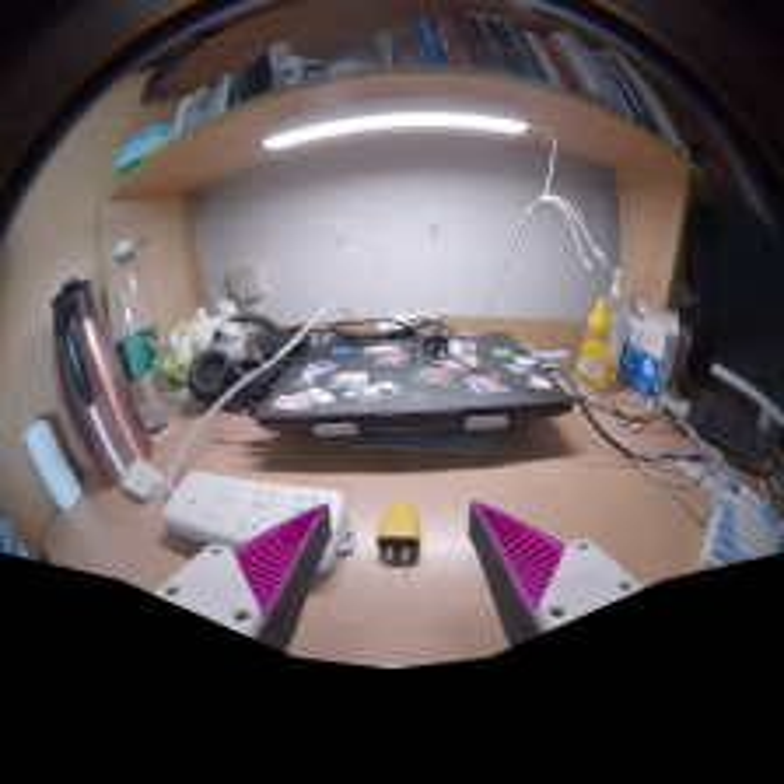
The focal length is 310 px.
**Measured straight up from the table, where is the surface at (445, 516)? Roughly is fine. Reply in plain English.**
Relative to the table, the height of the surface at (445, 516) is 0mm.

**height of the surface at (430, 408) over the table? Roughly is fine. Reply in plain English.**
Relative to the table, the height of the surface at (430, 408) is 60mm.

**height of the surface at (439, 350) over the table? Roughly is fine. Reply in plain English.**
Relative to the table, the height of the surface at (439, 350) is 75mm.

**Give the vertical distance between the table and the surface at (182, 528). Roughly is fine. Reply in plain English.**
Measured up from the table, the surface at (182, 528) is at 22mm.

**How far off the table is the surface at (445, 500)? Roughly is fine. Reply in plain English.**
Relative to the table, the height of the surface at (445, 500) is 0mm.

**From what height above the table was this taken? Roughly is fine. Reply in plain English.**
The lens's height over the table is 219mm.

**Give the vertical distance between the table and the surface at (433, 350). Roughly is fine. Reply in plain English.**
The surface at (433, 350) is 76mm above the table.

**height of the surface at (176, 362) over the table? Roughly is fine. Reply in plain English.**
Relative to the table, the height of the surface at (176, 362) is 72mm.

